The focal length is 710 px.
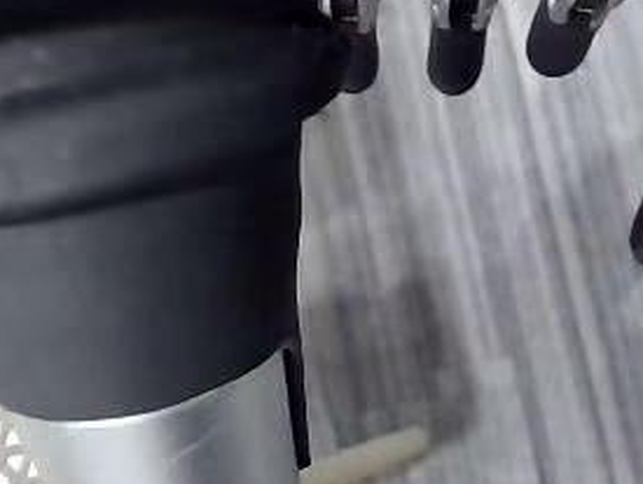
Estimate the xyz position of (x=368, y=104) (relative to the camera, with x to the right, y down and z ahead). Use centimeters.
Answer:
(4.7, -13.6, 69.0)

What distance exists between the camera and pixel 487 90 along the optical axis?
25.30 inches

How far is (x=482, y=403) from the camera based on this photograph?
24.84 inches

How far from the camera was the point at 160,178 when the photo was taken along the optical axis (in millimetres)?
52

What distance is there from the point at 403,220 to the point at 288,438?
1.990 ft

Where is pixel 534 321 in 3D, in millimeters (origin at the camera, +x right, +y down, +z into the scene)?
(189, 70, 617)

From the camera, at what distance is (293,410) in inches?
2.75

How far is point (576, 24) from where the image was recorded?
0.541ft

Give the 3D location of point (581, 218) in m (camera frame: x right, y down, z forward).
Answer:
(0.228, -0.021, 0.607)

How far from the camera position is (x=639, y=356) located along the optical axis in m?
0.586

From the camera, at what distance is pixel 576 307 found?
60.6cm

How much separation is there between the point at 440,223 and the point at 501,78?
0.144m

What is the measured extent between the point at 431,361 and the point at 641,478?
20.1cm

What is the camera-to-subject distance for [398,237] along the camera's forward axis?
670mm

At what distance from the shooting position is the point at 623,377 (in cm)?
59.0
